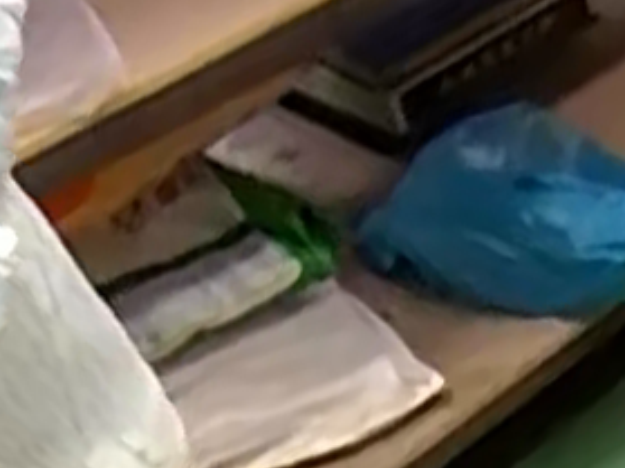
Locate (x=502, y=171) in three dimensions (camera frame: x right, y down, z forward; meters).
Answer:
(0.154, -0.051, 1.294)

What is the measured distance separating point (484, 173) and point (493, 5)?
0.195 metres

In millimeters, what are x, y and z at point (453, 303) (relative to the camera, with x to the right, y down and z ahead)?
(116, 57, 1308)

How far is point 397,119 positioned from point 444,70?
7.4 centimetres

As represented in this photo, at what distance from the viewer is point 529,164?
1.295m

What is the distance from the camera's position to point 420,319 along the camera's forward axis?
131.8cm

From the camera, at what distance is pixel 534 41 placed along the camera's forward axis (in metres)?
1.612

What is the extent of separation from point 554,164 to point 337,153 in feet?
1.092

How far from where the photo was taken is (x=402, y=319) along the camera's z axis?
1323mm

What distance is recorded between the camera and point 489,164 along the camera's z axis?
1.302 meters

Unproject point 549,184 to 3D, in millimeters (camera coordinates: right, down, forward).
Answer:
(189, -39, 1272)

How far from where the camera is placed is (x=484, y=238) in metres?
1.261

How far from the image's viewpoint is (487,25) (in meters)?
1.419

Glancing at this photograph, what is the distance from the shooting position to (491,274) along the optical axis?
4.180ft

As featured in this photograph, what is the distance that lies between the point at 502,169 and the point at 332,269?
160 millimetres

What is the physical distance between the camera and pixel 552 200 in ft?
4.102
